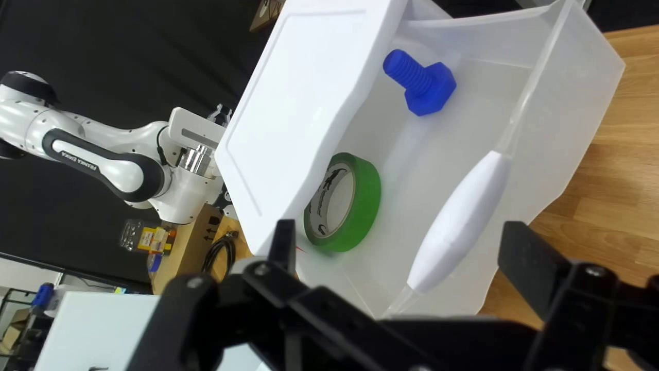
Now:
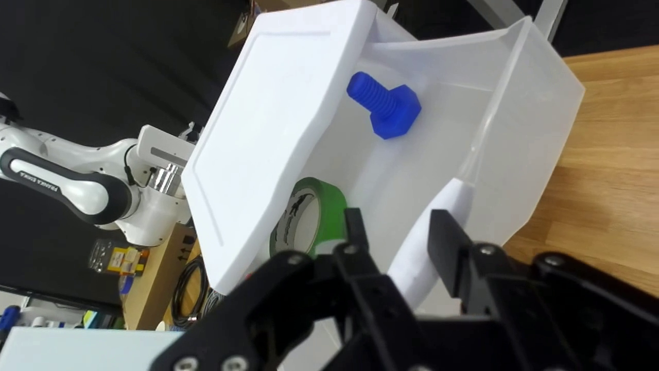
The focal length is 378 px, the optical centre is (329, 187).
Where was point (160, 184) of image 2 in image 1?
[190, 164]
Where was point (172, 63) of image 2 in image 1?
[195, 47]
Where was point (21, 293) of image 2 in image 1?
[56, 269]
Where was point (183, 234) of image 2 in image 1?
[209, 215]
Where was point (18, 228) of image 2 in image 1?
[54, 208]
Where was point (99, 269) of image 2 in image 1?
[129, 247]
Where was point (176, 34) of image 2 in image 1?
[199, 18]
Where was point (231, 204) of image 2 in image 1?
[268, 179]
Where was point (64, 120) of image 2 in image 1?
[94, 105]
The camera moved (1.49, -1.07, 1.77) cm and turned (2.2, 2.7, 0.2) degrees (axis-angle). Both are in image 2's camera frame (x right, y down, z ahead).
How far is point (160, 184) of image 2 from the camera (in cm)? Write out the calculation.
Same point in image 1: (190, 164)
Lens distortion: small
With the camera's turn undone = (190, 164) rotated by (-2.2, -2.7, -0.2) degrees = (170, 179)
Shift in x = 170 - 160 = 10 px
Pixels from centre = 170 - 329 = -159 px
Depth = (focal length * move right - pixels from centre * move ahead) / shift = (378 * 1.49 - (-159) * 1.77) / 10 = (563.22 - (-281.43)) / 10 = 844.65 / 10 = 84.5 cm
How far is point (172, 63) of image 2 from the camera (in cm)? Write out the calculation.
Same point in image 1: (195, 47)
Lens distortion: small
With the camera's turn undone = (195, 47) rotated by (-2.2, -2.7, -0.2) degrees = (176, 61)
Shift in x = 176 - 172 = 4 px, too small to triangulate
Depth by eye ~ 201.3 cm
